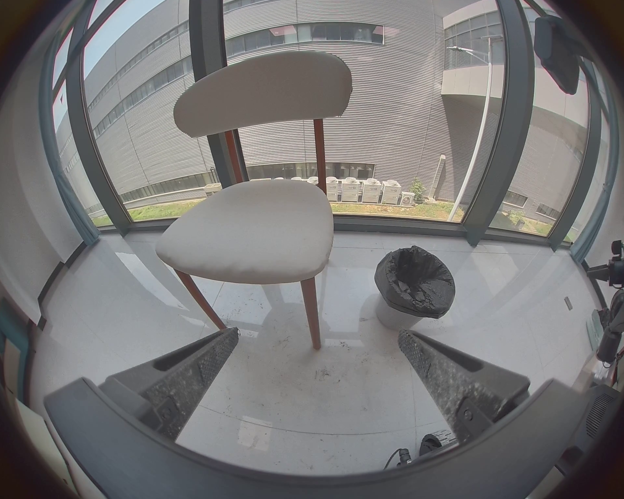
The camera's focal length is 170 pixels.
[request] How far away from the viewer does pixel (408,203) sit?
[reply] 0.923 m.
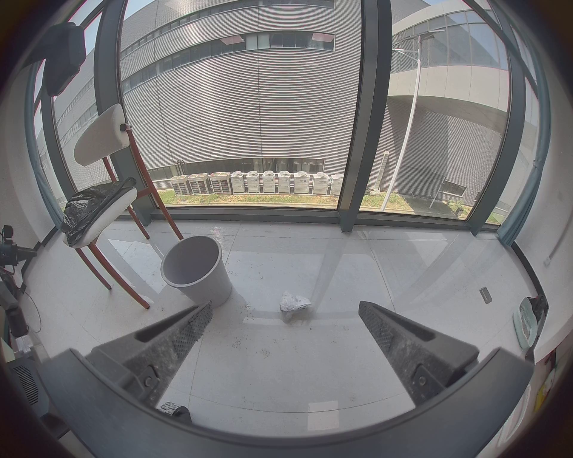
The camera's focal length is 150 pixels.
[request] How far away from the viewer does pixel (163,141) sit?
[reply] 0.737 m.
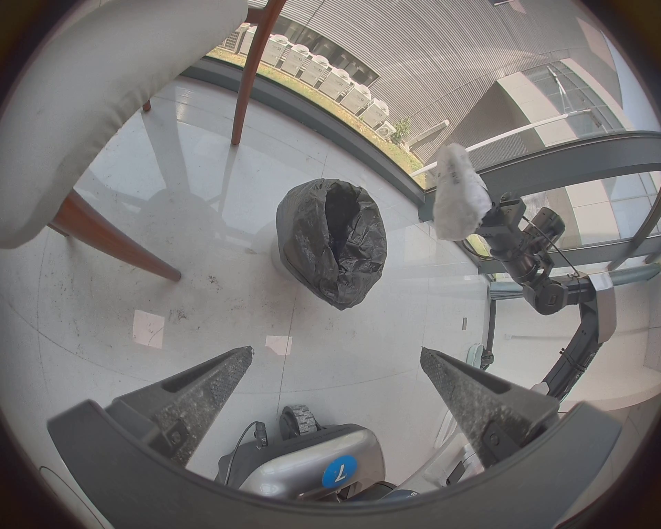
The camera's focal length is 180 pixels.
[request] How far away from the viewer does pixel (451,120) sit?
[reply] 0.500 m.
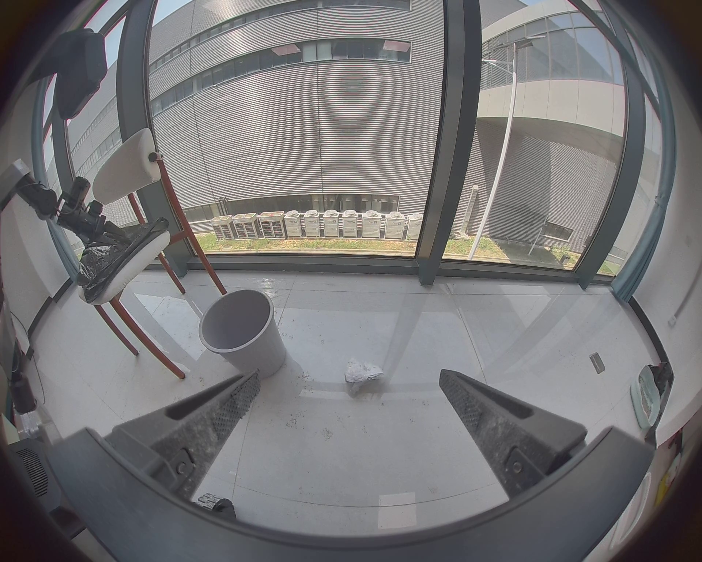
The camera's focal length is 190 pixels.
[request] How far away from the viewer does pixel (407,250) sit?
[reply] 1.001 m.
